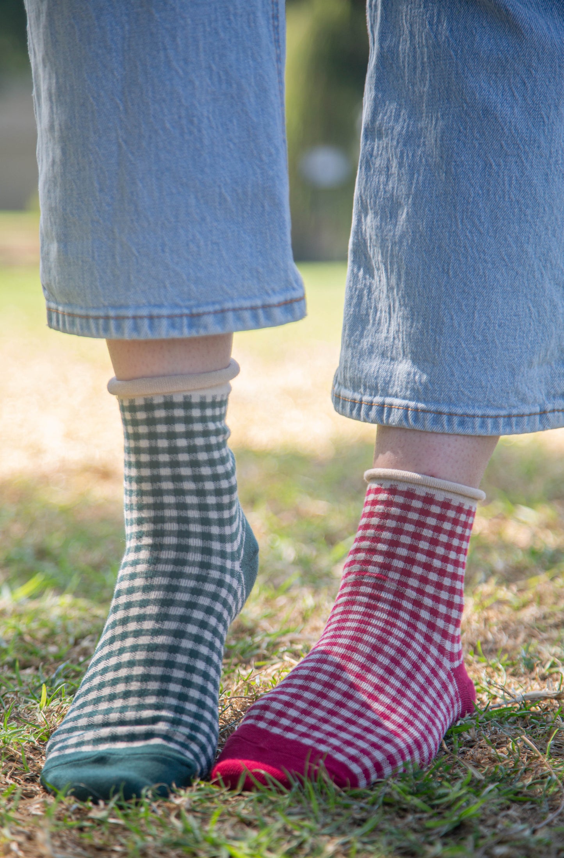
Please estimate the real-world length of the cream rolled sock cuff at (176,383), taking its longest visible dimension.
=> About 7.6 cm.
Across, is the red gingham sock at (374,650) bigger than 7 cm? (Y/N)
=> Y.
Sanity check: how long is the checkered sock at (162,603) really?
=> About 25.6 cm.
